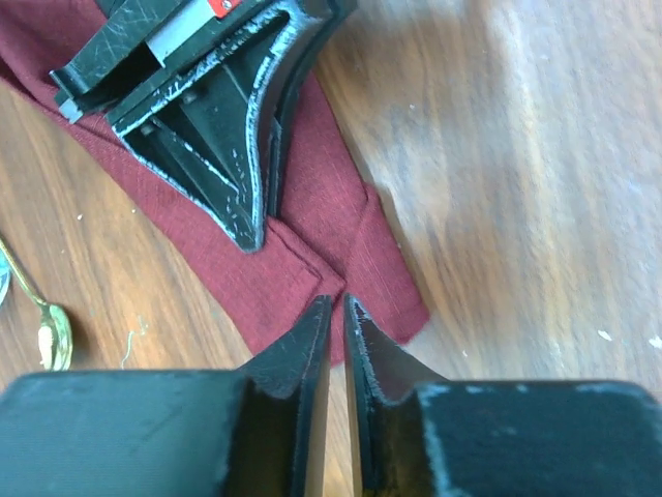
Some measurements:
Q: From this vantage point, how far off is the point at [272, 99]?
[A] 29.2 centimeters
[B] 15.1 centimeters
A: [B] 15.1 centimeters
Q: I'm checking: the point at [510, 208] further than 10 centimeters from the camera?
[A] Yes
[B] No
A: [A] Yes
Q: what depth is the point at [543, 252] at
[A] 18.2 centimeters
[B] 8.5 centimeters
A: [A] 18.2 centimeters
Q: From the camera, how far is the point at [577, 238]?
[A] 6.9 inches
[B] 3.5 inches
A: [A] 6.9 inches
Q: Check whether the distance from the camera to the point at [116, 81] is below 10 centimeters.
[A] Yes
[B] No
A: [B] No
